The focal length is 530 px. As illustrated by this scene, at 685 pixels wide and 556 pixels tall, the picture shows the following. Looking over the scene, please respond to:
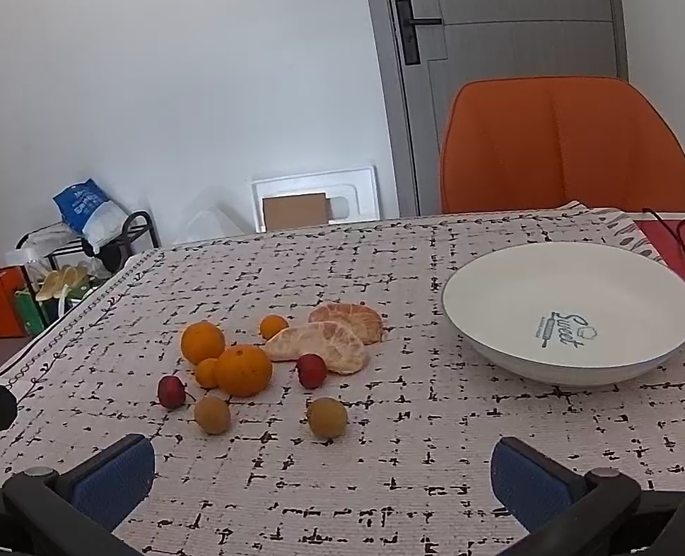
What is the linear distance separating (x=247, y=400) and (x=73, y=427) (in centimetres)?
14.6

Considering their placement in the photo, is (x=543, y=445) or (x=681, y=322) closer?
(x=543, y=445)

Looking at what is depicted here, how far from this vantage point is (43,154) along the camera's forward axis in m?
2.02

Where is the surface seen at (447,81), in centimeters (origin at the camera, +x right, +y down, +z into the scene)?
(36.4, -67.7, 170.8)

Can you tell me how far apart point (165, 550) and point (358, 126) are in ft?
5.67

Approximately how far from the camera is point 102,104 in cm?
191.1

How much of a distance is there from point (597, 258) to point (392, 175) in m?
1.49

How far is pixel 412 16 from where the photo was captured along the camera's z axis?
64.15 inches

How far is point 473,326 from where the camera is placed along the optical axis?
396 millimetres

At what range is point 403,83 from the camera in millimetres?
1732

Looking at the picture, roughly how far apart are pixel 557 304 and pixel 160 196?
1.90m

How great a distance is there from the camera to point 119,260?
6.824 feet

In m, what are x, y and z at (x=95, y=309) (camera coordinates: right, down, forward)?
(-0.296, 0.035, 0.584)

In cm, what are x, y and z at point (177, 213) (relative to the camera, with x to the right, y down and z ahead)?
(-66.9, -26.7, 207.0)

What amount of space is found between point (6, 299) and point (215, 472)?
95.49 inches

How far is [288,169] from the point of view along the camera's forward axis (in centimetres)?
193.2

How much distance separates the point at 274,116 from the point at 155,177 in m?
0.56

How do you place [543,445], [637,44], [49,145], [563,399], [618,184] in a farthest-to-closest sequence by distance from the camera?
1. [49,145]
2. [637,44]
3. [618,184]
4. [563,399]
5. [543,445]

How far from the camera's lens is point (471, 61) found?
1666mm

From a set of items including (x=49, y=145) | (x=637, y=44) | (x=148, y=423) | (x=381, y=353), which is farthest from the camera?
(x=49, y=145)

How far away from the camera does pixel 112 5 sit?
173.0 centimetres

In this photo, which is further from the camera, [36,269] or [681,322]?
[36,269]

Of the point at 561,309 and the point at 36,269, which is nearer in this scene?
the point at 561,309
